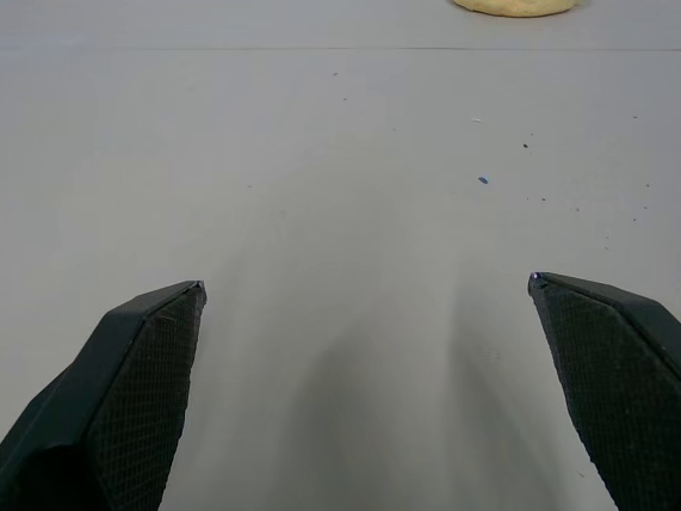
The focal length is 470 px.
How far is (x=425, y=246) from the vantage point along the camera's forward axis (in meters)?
0.171

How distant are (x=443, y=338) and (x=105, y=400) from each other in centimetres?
10.3

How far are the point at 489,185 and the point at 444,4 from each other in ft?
0.834

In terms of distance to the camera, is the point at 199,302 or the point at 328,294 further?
the point at 328,294

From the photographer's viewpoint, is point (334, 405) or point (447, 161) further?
point (447, 161)

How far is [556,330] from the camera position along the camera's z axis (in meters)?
0.092

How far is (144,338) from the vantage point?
7.0 centimetres

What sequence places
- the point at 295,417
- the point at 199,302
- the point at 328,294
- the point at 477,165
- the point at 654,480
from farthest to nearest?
the point at 477,165 → the point at 328,294 → the point at 295,417 → the point at 199,302 → the point at 654,480

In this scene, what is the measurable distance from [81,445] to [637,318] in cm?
7.9

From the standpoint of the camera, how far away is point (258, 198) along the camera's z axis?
193 millimetres

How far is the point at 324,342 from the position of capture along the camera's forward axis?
142mm

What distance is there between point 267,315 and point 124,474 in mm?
88

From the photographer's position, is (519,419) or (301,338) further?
(301,338)

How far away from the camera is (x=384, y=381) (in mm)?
131

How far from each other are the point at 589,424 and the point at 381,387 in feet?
0.197

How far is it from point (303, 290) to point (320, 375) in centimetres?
3.4

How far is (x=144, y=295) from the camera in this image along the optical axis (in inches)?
3.41

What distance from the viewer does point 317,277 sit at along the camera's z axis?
0.529 feet

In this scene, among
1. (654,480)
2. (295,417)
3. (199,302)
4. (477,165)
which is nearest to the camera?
(654,480)

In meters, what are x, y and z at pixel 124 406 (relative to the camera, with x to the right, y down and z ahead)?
(-0.030, 0.021, 0.063)

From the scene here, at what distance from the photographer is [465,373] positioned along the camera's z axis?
13.2cm

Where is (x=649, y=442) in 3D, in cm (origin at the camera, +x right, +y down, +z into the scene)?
(4.3, 2.6, 6.4)

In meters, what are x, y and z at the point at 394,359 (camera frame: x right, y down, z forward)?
(0.016, 0.031, 0.137)
